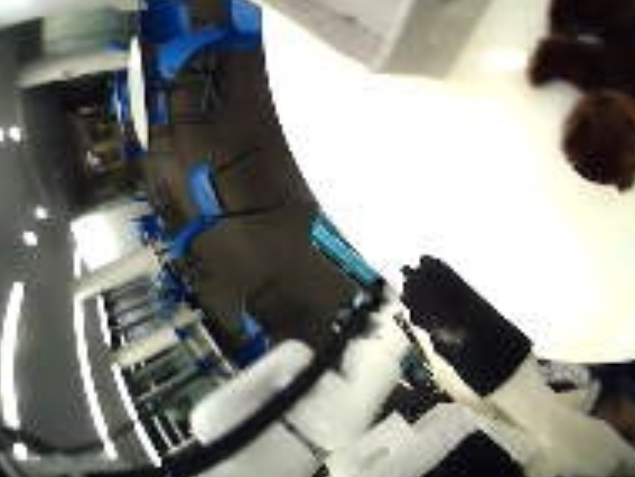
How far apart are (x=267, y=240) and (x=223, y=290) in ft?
7.463

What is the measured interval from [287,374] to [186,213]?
4.653 meters

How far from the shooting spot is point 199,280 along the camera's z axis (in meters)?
5.291

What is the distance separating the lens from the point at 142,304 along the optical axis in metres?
5.762

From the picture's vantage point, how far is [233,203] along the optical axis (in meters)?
2.805

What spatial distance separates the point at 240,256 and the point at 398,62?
10.685ft

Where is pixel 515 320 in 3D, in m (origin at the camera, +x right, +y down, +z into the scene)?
(0.288, 0.143, 0.316)

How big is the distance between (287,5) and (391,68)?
0.178m

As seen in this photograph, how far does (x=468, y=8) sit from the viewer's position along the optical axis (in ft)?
0.475

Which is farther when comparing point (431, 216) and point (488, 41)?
point (431, 216)

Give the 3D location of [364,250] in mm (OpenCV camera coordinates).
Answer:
(86, 24, 475)

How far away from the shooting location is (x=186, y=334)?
6090mm

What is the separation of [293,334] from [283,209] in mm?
1641

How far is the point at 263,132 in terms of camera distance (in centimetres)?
196.7

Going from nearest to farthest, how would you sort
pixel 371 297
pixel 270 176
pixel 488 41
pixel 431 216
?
pixel 488 41 → pixel 431 216 → pixel 371 297 → pixel 270 176

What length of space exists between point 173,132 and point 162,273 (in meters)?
3.832

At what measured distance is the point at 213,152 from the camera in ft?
9.093

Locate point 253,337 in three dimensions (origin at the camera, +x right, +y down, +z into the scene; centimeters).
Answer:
(-60.1, 93.8, 238.7)

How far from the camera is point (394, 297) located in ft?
1.668

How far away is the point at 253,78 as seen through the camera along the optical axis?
1817 mm

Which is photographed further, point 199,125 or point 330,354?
point 199,125

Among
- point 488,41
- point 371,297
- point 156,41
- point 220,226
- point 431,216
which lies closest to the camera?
point 488,41

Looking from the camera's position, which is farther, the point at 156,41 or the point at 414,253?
the point at 156,41
